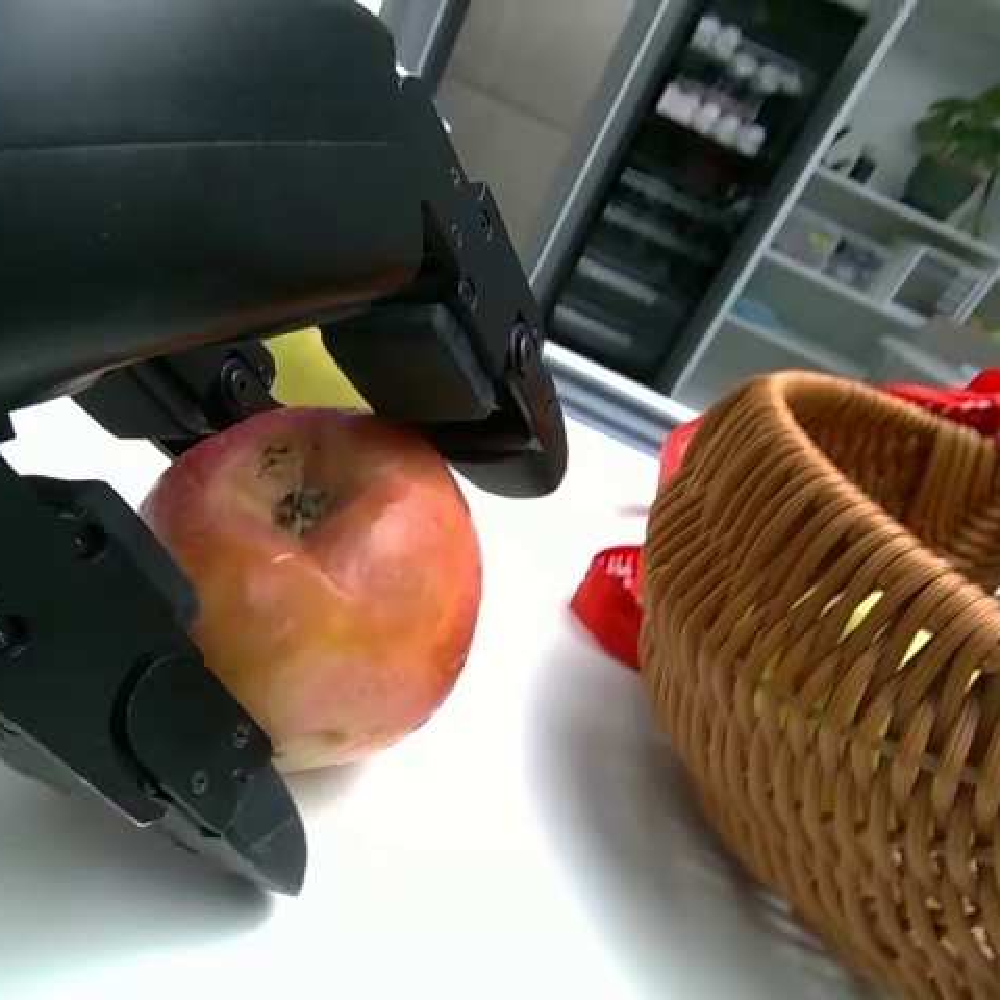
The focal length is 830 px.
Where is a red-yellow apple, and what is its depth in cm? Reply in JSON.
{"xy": [330, 586], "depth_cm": 12.5}
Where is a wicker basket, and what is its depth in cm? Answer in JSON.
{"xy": [844, 626], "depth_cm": 14.9}
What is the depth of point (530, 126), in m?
3.362
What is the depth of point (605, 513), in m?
0.327
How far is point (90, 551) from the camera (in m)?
0.091
